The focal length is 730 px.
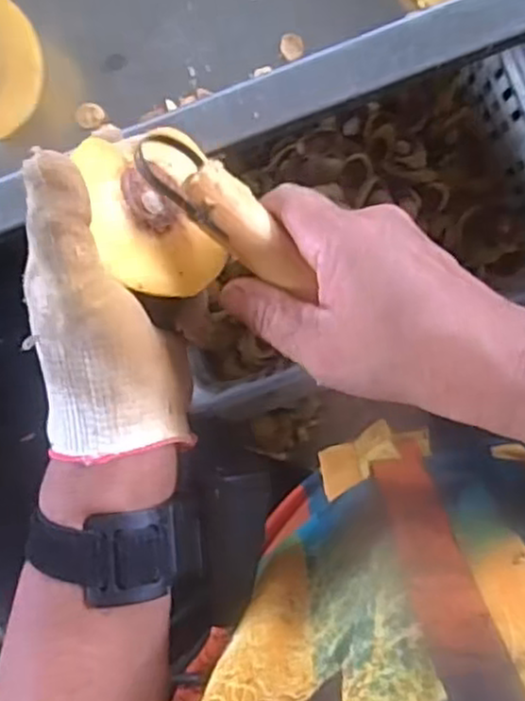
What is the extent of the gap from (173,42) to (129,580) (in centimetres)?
27.8

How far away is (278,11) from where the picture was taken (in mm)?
387

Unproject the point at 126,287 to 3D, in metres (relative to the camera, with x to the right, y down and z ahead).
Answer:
(-0.053, -0.025, 0.279)

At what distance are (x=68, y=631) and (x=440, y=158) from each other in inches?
20.92

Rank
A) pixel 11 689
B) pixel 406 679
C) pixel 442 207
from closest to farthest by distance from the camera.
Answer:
pixel 406 679 < pixel 11 689 < pixel 442 207

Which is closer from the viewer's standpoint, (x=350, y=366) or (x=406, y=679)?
(x=406, y=679)

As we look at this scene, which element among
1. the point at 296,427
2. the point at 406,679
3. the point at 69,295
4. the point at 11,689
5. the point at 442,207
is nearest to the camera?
the point at 406,679

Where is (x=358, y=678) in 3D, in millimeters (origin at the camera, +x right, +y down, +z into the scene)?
(30, 104, 237)

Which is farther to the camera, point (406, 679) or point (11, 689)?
point (11, 689)

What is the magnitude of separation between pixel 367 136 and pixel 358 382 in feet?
1.512

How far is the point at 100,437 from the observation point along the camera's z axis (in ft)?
0.890

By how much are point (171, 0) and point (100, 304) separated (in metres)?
0.213

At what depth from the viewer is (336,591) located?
297 millimetres

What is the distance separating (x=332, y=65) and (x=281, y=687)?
0.858ft

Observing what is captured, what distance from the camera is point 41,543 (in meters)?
0.288

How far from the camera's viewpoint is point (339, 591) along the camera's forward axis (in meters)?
0.295

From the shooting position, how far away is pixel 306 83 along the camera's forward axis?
0.335 m

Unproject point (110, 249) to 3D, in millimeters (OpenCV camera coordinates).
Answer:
(-60, -40, 279)

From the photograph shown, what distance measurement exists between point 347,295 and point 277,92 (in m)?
0.129

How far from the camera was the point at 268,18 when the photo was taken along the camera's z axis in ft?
1.271

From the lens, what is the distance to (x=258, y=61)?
1.275ft

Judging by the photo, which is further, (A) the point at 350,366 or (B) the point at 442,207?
(B) the point at 442,207

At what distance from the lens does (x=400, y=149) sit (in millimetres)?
670
